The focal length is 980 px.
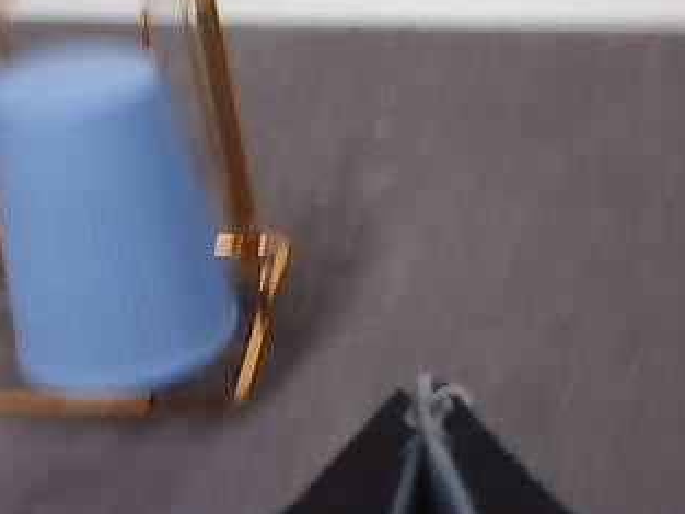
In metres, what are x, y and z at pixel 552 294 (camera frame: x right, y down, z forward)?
(0.100, 0.018, 0.463)

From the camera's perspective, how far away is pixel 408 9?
0.773 meters

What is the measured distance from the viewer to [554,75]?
0.674 metres

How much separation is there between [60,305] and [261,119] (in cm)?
32.1

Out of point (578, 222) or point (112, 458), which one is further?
point (578, 222)

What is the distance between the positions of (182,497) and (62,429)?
67 millimetres

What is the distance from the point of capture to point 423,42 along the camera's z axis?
29.27 inches

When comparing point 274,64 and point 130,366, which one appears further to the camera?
point 274,64

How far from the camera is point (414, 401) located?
12.4 centimetres

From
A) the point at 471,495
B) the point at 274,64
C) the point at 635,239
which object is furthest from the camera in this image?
the point at 274,64

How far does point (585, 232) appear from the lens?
50.5cm

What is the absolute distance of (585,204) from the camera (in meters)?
0.528

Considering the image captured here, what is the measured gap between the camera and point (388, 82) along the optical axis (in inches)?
26.85

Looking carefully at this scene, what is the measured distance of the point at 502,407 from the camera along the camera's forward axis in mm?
400

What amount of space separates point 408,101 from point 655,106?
0.162 meters

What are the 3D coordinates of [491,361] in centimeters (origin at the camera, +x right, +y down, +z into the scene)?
(6.4, 4.6, 42.5)

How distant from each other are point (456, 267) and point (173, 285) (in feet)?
0.571

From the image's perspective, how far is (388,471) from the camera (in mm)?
105

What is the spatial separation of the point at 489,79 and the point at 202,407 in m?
0.356

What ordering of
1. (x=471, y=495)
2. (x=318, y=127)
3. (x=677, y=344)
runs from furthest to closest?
(x=318, y=127) > (x=677, y=344) > (x=471, y=495)

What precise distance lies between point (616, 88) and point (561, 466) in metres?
0.354

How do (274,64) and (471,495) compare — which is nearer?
(471,495)

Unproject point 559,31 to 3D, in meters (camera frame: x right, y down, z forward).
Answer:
(0.166, -0.174, 0.744)
